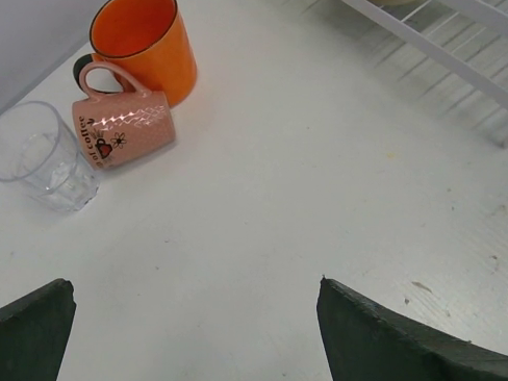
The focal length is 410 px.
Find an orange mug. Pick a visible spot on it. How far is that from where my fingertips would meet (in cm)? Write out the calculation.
Where the fingertips would meet: pixel (196, 288), depth ≈ 14.9 cm
Orange mug: pixel (136, 31), depth ≈ 42.2 cm
Forward = object depth − fingertip depth = 42.2 − 14.9 = 27.3 cm
Right of the fingertips ≈ -6.2 cm
Down from the fingertips ≈ -23.3 cm
Straight-line distance = √(forward² + right² + down²) = √(27.3² + (-6.2)² + (-23.3)²) = 36.4 cm
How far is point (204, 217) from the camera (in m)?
0.385
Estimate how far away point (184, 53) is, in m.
0.400
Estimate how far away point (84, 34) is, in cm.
53.2
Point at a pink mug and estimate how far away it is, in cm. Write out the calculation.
Position in the image: (123, 125)
Opposite edges: (75, 124), (163, 94)
Size in pixels = √((163 − 75)² + (124 − 94)²) = 93 px
Physical size ≈ 8.8 cm
Distance from the camera = focal length × physical size / size in pixels = 410 × 8.8 / 93 = 38.8 cm
